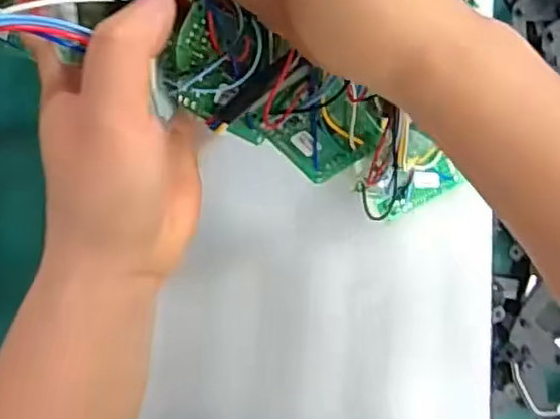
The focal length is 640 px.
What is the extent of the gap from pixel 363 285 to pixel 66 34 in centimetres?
30.9

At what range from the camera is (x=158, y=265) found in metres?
0.25

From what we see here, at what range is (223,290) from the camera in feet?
1.56

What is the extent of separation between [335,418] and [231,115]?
0.27 m

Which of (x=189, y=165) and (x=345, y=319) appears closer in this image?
(x=189, y=165)

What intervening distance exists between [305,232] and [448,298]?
0.369 feet

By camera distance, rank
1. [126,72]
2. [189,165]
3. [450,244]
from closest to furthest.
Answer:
[126,72], [189,165], [450,244]

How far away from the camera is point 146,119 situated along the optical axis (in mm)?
218

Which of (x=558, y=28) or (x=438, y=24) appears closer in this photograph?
(x=438, y=24)

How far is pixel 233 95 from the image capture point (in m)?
0.30

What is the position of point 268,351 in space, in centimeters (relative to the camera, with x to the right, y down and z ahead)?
(-0.8, 9.9, 48.0)

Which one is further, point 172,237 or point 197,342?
point 197,342

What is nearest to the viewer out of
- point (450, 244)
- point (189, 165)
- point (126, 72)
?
point (126, 72)

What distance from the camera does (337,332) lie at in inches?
18.76

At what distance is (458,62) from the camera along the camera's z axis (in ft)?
0.78

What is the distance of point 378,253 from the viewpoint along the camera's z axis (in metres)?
0.47

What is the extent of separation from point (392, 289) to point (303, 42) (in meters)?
0.27

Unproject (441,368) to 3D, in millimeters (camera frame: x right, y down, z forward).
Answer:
(115, 110, 480)

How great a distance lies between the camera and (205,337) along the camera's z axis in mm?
480

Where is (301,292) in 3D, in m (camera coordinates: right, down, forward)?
(0.015, 0.058, 0.474)

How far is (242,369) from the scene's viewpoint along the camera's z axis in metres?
0.48

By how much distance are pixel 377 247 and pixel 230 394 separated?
0.487 ft

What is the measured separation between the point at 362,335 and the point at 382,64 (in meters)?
0.28
